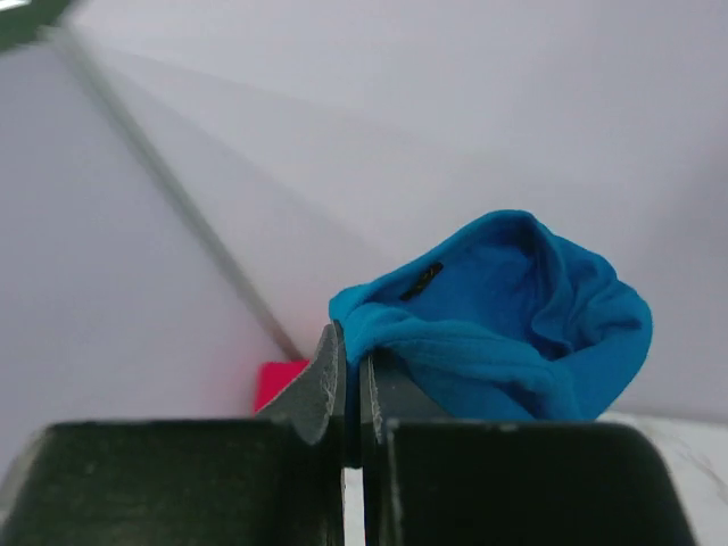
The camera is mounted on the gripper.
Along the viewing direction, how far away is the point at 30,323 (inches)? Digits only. 29.2
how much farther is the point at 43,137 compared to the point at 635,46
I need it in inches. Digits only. 13.6
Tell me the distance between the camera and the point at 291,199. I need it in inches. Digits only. 31.3
